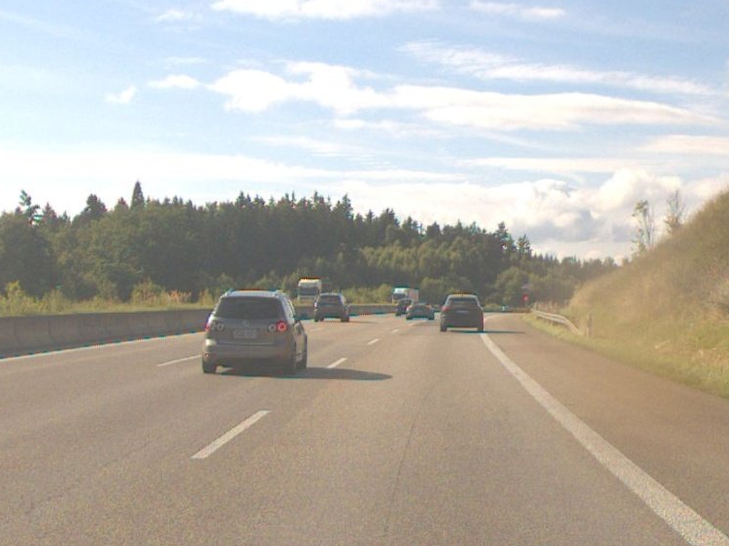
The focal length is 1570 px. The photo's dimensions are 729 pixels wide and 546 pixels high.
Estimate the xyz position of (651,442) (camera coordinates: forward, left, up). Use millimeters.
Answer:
(16597, -3073, -1733)

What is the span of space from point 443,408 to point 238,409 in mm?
2767

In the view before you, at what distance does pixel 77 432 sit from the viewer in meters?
17.4

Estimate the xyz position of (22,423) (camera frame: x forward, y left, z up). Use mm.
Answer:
(18374, 3946, -1666)

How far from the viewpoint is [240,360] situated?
28.0 metres

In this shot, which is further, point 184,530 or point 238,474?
point 238,474

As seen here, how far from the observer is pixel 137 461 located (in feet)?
47.9

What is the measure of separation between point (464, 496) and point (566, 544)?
252 centimetres

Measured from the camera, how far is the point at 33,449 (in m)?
15.4

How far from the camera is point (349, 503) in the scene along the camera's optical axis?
11.6m

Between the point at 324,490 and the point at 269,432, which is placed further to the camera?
the point at 269,432

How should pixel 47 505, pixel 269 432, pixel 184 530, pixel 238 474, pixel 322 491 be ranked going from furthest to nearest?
pixel 269 432, pixel 238 474, pixel 322 491, pixel 47 505, pixel 184 530

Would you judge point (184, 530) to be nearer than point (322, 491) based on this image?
Yes

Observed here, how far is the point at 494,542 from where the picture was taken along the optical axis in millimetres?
9772

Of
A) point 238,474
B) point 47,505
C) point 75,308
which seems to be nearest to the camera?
point 47,505

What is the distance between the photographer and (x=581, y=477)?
13371 millimetres

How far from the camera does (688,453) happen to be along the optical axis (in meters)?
15.4

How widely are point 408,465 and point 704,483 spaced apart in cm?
278

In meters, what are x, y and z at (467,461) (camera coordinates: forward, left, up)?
(14.47, -0.95, -1.67)

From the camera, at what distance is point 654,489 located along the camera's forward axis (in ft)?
41.1

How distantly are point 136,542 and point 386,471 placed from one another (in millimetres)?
4249

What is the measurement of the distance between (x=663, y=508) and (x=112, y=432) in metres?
7.78

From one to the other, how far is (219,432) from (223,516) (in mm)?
6574
